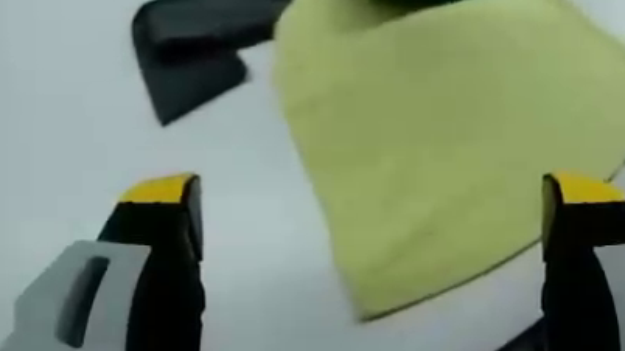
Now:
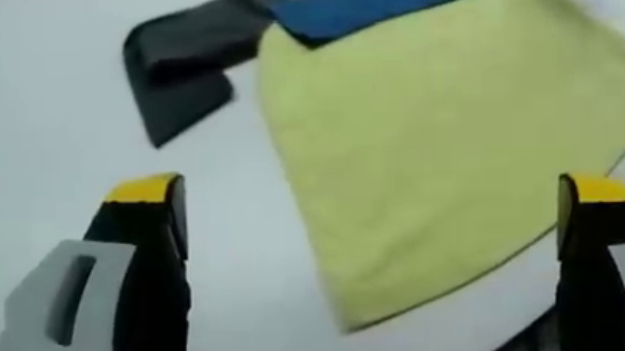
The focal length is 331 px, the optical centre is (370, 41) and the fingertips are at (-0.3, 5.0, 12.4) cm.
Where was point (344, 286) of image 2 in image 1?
[356, 275]
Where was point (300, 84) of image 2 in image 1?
[315, 70]
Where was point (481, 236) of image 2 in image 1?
[490, 230]
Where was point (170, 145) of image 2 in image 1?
[179, 122]
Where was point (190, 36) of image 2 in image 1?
[203, 16]
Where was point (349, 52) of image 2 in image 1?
[363, 41]
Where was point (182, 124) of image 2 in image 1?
[193, 103]
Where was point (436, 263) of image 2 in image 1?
[446, 256]
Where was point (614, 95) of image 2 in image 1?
[619, 102]
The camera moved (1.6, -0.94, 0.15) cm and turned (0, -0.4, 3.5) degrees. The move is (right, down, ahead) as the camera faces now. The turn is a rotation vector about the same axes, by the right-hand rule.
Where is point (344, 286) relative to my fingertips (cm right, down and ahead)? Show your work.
In image 1: (356, 275)
Lens distortion: too large to triangulate
Estimated depth ≈ 14.7 cm
Right of the camera ≈ -1.4 cm
Down from the camera ≈ 13.7 cm
Offset = (right, down, depth) − fingertips = (-1.4, 13.7, 14.7) − (-0.3, 5.0, 12.4) = (-1.1, 8.7, 2.3) cm
Would the fingertips close on that exact spot? no
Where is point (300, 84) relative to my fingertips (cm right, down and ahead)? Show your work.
In image 1: (315, 70)
Lens distortion: small
Corrected for the turn = (315, 70) rotated by (0, 0.4, -3.5) degrees = (319, 73)
Parallax in x = 319 − 300 = 19 px
Pixels from centre = 319 − 370 = -51 px
Depth = (focal length × move right − pixels from centre × move ahead) / parallax = (331 × 1.6 − (-51) × 0.15) / 19 = (529.6 − (-7.65)) / 19 = 537.25 / 19 = 28.3 cm
Right of the camera = (x − centre x) × depth / focal length = (300 − 370) × 28.3 / 331 = -6.0 cm
Down from the camera = (y − centre y) × depth / focal length = (84 − 41) × 28.3 / 331 = 3.7 cm
Offset = (right, down, depth) − fingertips = (-6.0, 3.7, 28.3) − (-0.3, 5.0, 12.4) = (-5.7, -1.3, 15.9) cm
Would the fingertips close on that exact spot? no
